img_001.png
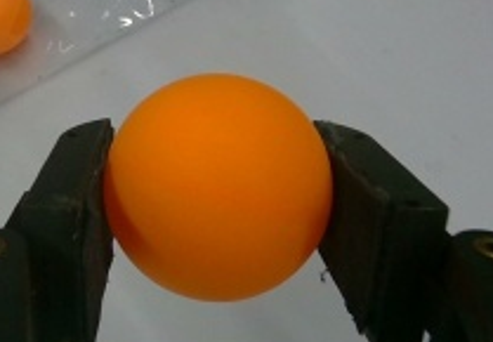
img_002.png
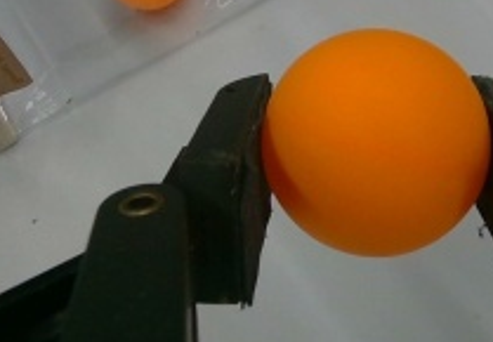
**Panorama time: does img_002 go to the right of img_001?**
No

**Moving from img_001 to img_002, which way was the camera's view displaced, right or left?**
Left

